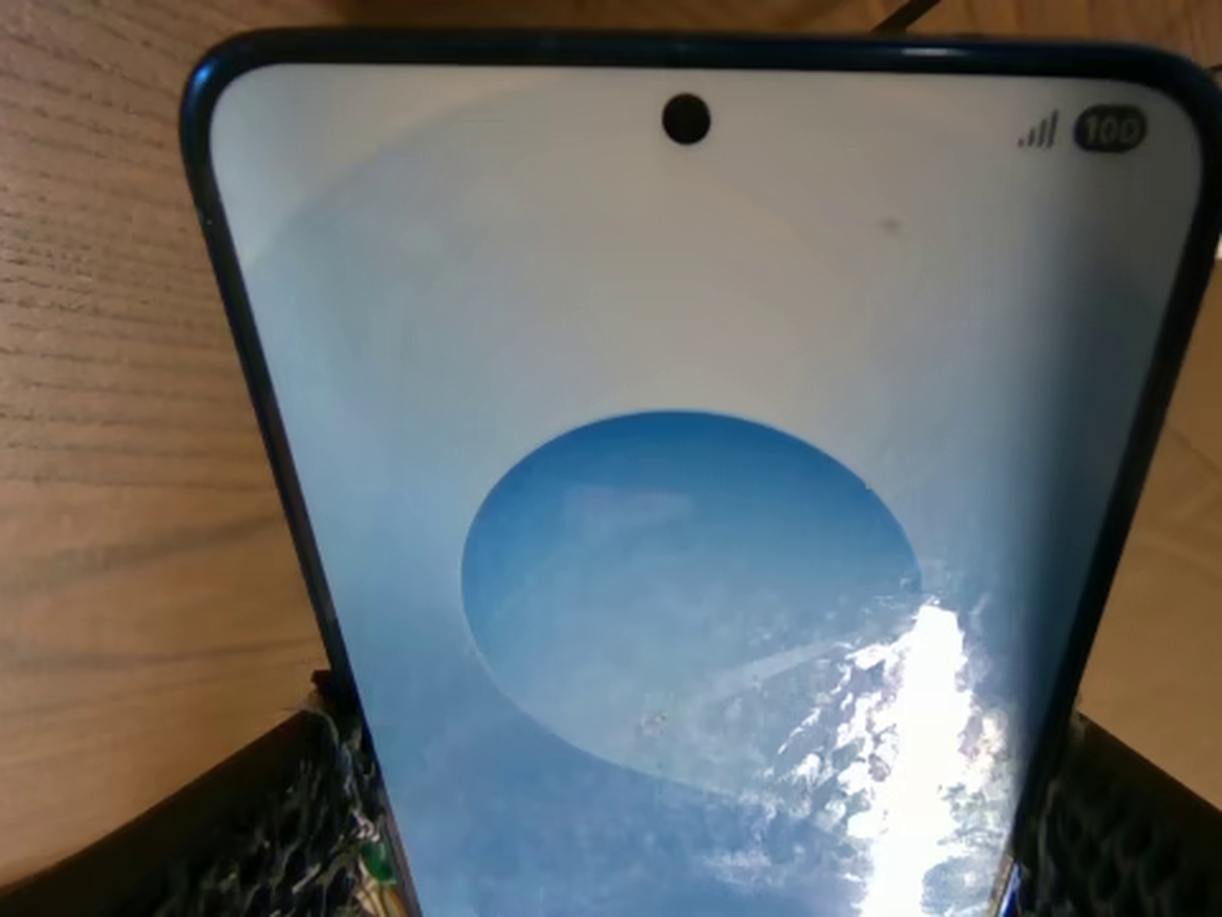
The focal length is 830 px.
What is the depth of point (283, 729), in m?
0.083
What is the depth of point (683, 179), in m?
0.062
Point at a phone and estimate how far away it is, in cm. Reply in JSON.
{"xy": [711, 309], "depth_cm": 6.6}
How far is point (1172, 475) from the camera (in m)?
0.838
